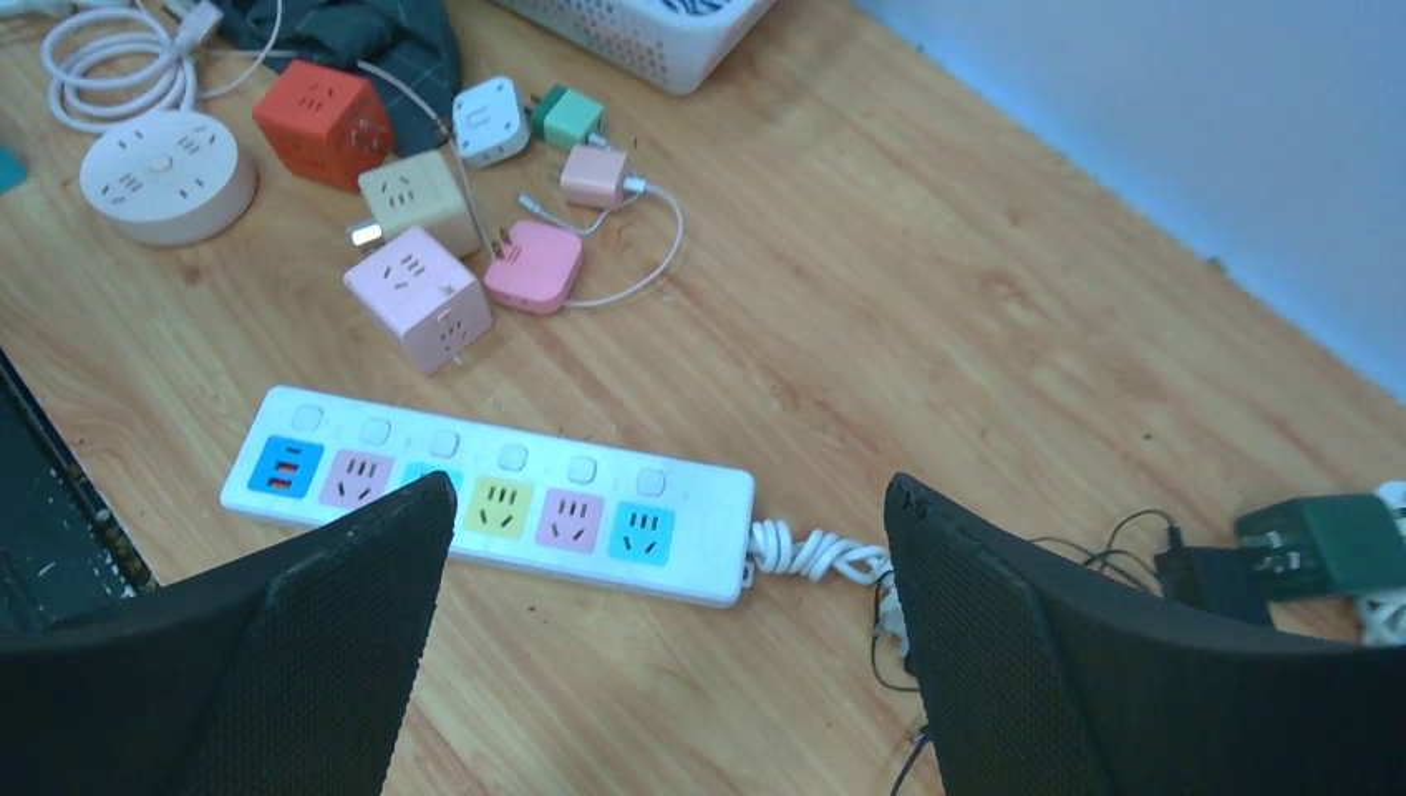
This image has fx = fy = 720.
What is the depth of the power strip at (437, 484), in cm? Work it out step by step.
Actual size ≈ 29.8 cm
Endpoints: (243, 448), (746, 542)
Apparent size = √((746 - 243)² + (542 - 448)²) = 512 px
Depth = focal length · actual size / apparent size = 720 · 29.8 / 512 = 41.9 cm
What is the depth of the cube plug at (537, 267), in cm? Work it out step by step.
Actual size ≈ 5.7 cm
Endpoints: (496, 256), (574, 278)
Apparent size = √((574 - 496)² + (278 - 256)²) = 81 px
Depth = focal length · actual size / apparent size = 720 · 5.7 / 81 = 50.7 cm
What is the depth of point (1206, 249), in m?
0.573
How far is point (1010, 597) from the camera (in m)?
0.088
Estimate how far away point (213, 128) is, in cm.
50.9
